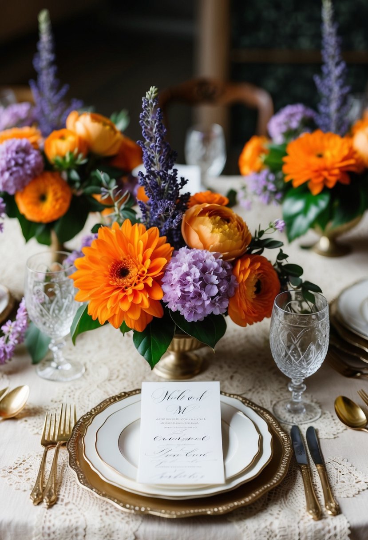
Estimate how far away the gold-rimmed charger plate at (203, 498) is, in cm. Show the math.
Edge pixels: (67, 452), (291, 456)
Physical size ≈ 29.1 cm
Size in the image = √((291 − 67)² + (456 − 452)²) = 224 px
Focal length ≈ 590 px
Depth = focal length × physical size ÷ size in the image = 590 × 29.1 ÷ 224 = 76.6 cm
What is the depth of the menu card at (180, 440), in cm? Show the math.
Edge pixels: (180, 381), (180, 485)
Physical size ≈ 14.7 cm
Size in the image = 485 − 381 = 104 px
Depth = focal length × physical size ÷ size in the image = 590 × 14.7 ÷ 104 = 83.4 cm
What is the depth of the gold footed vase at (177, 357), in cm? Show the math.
Edge pixels: (155, 365), (204, 365)
Physical size ≈ 8.6 cm
Size in the image = 204 − 155 = 49 px
Depth = focal length × physical size ÷ size in the image = 590 × 8.6 ÷ 49 = 103.6 cm
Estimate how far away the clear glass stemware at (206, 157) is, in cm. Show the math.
Edge pixels: (203, 127), (203, 186)
Physical size ≈ 18.1 cm
Size in the image = 186 − 127 = 59 px
Depth = focal length × physical size ÷ size in the image = 590 × 18.1 ÷ 59 = 181.0 cm
